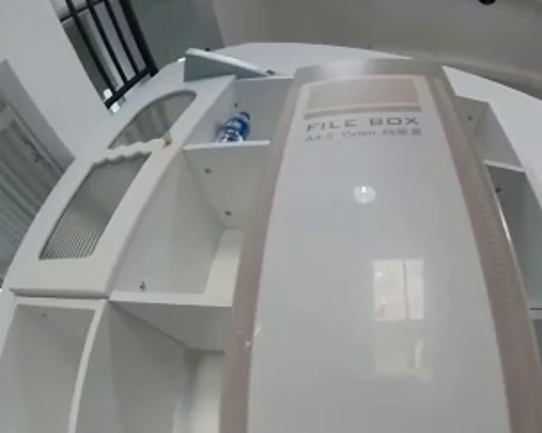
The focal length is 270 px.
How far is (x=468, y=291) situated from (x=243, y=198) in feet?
1.954

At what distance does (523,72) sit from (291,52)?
3.296 m

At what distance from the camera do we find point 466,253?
68 millimetres

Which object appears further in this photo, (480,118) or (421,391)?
(480,118)

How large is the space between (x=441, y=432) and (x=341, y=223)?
7.2 cm

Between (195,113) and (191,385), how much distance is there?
23.36 inches

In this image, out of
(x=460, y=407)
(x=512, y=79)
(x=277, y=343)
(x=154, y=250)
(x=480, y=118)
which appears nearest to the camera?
(x=460, y=407)

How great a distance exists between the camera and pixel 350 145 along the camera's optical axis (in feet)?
0.361

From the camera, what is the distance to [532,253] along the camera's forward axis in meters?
0.318

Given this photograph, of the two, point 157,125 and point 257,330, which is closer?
point 257,330

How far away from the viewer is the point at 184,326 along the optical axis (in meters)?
0.422

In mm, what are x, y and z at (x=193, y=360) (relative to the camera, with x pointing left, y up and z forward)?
(196, -311, 583)

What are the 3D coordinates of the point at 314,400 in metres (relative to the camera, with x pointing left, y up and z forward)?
(-0.009, -0.048, 0.061)

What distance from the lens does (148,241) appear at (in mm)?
473

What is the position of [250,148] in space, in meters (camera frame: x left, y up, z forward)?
(0.040, 0.126, 0.539)

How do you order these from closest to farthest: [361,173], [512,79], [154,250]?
1. [361,173]
2. [154,250]
3. [512,79]

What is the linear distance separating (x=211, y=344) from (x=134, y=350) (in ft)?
0.494

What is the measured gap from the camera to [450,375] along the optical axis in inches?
1.97

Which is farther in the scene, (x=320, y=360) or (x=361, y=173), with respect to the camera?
(x=361, y=173)

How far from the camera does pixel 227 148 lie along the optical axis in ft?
1.803

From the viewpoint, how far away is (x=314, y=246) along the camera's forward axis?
0.089 m

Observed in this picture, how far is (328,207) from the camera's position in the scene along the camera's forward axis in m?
0.097
